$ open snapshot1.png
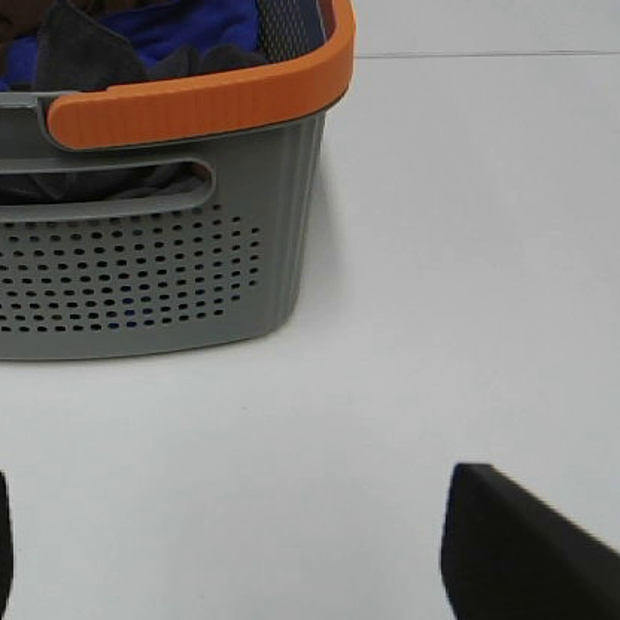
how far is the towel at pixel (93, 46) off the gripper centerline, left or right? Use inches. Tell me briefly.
Roughly 2.9 in left.
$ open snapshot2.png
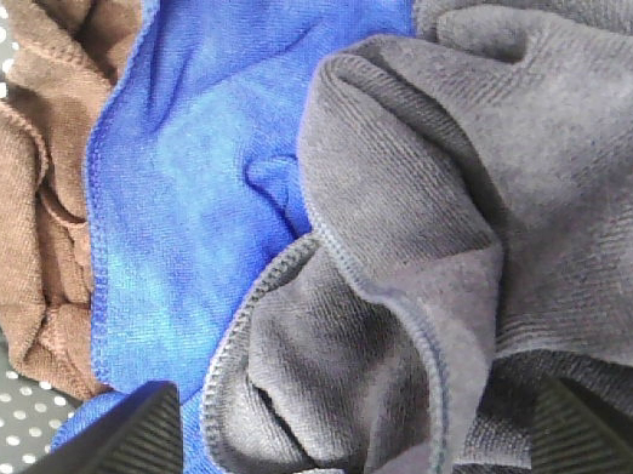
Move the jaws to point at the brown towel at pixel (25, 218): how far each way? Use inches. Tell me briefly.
Just 4.9 in left and 0.3 in up.
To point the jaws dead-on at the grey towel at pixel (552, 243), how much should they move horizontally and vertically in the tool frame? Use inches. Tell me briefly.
Shift it 1.9 in right and 1.0 in up.
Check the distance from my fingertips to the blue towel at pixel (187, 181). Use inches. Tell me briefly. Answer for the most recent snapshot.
I estimate 5.4 in.
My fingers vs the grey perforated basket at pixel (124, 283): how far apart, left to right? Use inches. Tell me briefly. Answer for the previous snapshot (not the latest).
2.0 in left.
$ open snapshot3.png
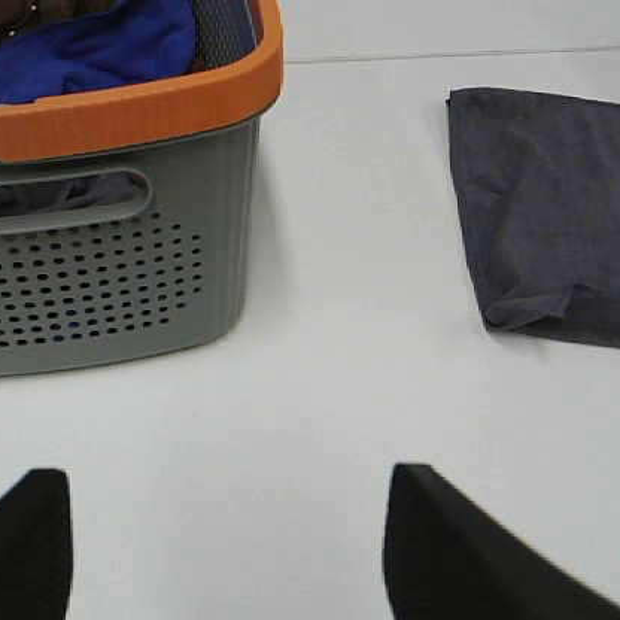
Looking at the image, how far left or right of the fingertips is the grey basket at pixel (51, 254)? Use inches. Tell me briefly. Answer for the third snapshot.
3.3 in left.
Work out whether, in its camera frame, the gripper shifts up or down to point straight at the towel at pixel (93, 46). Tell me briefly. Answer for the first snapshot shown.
Direction: up.
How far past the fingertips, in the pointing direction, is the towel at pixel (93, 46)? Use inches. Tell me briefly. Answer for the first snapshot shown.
It's 14.7 in.
